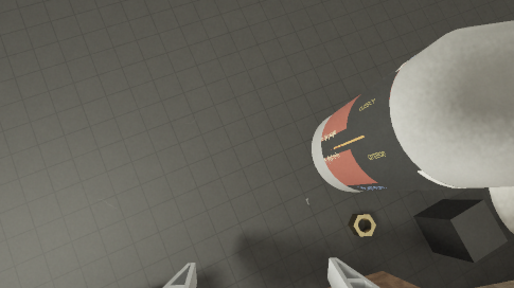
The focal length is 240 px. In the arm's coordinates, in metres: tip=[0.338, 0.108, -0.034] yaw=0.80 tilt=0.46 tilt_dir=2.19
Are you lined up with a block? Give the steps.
Block: pixel (460, 229)
Going straight down, the gripper lands at: (253, 254)
Gap right in the image ≈ 0.113 m
Gap up in the image ≈ 0.014 m
Image right, in the arm's axes = (cos(yaw), sin(yaw)) = (cos(0.80), sin(0.80)) = (0.697, 0.717)
Image up, in the arm's axes = (-sin(yaw), cos(yaw)) = (-0.717, 0.697)
Move = gap right × image right + gap up × image up = 0.113 × (0.697, 0.717) + 0.014 × (-0.717, 0.697) = (0.069, 0.091) m
Goal = tip + move = (0.338, 0.108) + (0.069, 0.091) = (0.407, 0.199) m
Distance to move = √(0.069² + 0.091²) = 0.114 m
Lined up (within 0.02 m)? 0.114 ≥ 0.02, so no
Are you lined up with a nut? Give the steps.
Nut: pixel (367, 225)
Going straight down, the gripper lands at: (253, 254)
Gap right in the image ≈ 0.073 m
Gap up in the image ≈ 0.015 m
Image right, in the arm's axes = (cos(yaw), sin(yaw)) = (cos(0.80), sin(0.80)) = (0.697, 0.717)
Image up, in the arm's axes = (-sin(yaw), cos(yaw)) = (-0.717, 0.697)
Move = gap right × image right + gap up × image up = 0.073 × (0.697, 0.717) + 0.015 × (-0.717, 0.697) = (0.040, 0.063) m
Goal = tip + move = (0.338, 0.108) + (0.040, 0.063) = (0.378, 0.171) m
Distance to move = √(0.040² + 0.063²) = 0.075 m
Lined up (within 0.02 m)? 0.075 ≥ 0.02, so no
